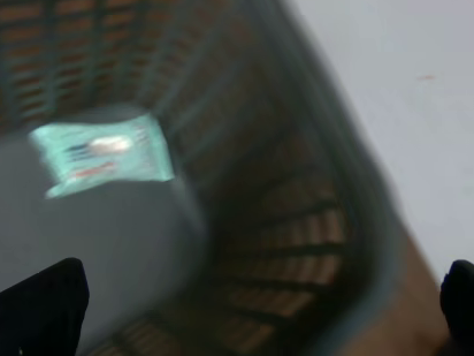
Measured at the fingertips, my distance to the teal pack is thirty-five centimetres.
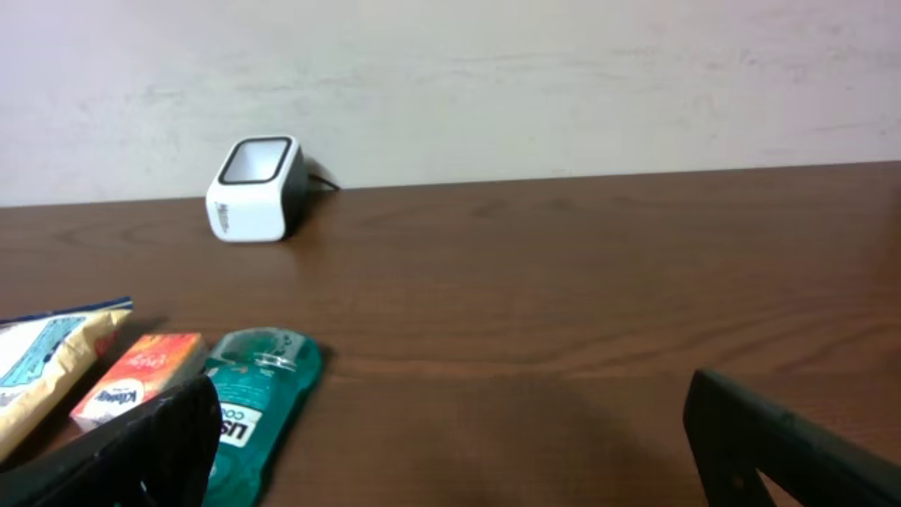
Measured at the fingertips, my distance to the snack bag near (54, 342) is thirty-six centimetres.
